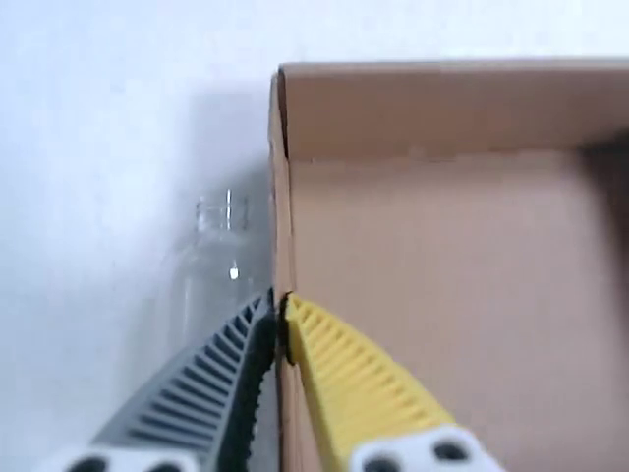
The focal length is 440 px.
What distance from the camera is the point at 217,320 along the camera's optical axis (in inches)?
6.80

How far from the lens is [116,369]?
6.60 inches

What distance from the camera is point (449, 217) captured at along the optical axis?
0.577 ft

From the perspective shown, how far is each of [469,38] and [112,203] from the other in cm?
17.1

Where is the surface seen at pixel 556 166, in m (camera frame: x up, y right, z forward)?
(0.029, 0.099, 0.183)

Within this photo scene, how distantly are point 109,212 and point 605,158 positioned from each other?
205 millimetres

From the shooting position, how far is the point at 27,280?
0.569 ft

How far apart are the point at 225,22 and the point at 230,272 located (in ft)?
0.369

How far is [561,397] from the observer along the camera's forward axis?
0.162 meters

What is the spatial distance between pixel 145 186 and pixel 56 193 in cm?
3.6

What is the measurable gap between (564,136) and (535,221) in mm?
36

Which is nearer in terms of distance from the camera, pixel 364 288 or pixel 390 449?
pixel 390 449

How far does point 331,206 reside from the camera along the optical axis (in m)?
0.174

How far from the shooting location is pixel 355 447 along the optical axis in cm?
7.6

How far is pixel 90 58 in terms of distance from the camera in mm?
193

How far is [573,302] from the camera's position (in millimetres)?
171

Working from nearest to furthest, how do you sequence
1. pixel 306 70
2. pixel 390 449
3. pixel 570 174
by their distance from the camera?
pixel 390 449 < pixel 306 70 < pixel 570 174

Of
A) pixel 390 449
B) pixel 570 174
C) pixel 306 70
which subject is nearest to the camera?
pixel 390 449

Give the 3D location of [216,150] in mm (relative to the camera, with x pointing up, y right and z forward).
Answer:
(36, -42, 187)

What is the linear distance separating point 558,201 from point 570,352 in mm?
59

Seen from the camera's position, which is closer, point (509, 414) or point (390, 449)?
point (390, 449)

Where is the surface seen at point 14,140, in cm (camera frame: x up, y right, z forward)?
(4.0, -12.6, 18.5)

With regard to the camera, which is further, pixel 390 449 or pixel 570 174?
pixel 570 174
